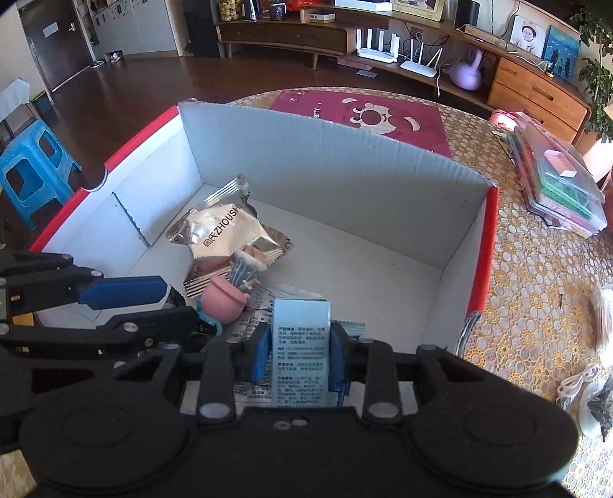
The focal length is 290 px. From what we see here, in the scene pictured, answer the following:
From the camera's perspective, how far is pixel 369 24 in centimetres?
120.5

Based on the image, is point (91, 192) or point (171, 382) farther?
point (91, 192)

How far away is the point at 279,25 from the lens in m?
1.40

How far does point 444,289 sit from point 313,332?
12.2 centimetres

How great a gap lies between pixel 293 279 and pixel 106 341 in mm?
167

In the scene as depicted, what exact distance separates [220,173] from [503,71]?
1429 millimetres

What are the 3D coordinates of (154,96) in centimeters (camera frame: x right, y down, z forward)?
(-107.1, -121.1, 163.8)

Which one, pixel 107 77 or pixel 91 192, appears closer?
pixel 91 192

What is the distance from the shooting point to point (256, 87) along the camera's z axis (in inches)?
59.62

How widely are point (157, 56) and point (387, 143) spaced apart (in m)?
3.48

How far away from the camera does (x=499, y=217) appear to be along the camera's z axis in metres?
0.27

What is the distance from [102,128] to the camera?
150.0 centimetres

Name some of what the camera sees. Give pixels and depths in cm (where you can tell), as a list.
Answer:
- pale blue printed carton (301, 345): 13.4 cm
- gold lace cloth (536, 276)

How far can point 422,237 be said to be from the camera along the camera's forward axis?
21.8 centimetres

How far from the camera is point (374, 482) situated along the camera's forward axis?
0.04 m

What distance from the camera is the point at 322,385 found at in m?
0.13

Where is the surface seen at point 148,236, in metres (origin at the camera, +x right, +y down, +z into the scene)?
(-0.155, -0.026, 0.261)

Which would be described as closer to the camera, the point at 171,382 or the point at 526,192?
the point at 171,382
